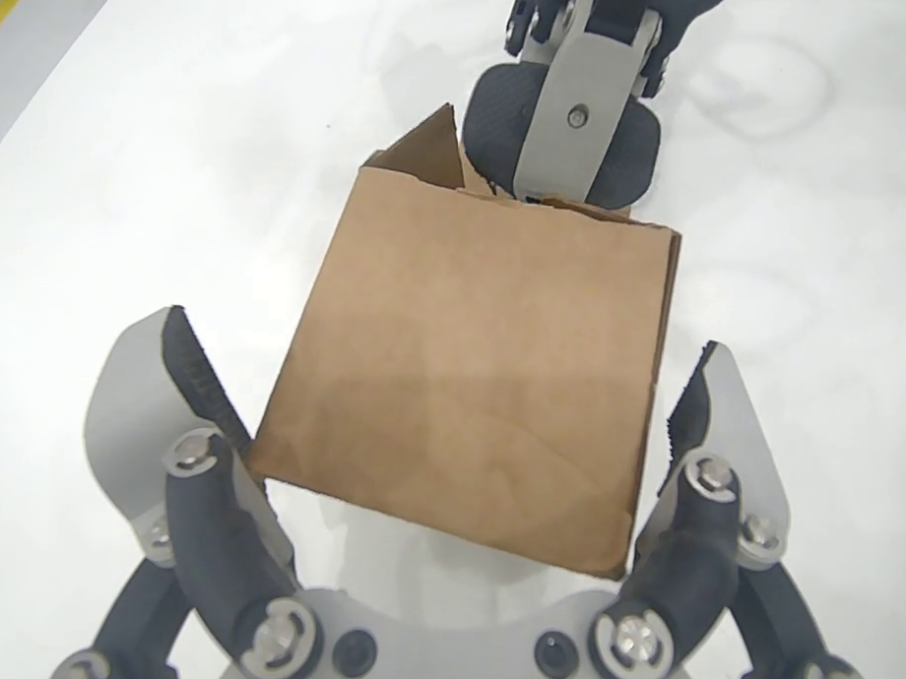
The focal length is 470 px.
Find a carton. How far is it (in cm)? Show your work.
Position in the image: (470, 370)
Opposite edges: (316, 279), (655, 384)
Span in pixels = sqrt((655 - 316)^2 + (384 - 279)^2) = 355 px
Physical span ≈ 7.9 cm
Distance from the camera = focal length * physical span / span in pixels = 470 * 7.9 / 355 = 10.5 cm
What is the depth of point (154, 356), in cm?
9.1
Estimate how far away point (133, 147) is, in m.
0.238
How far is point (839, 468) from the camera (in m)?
0.166
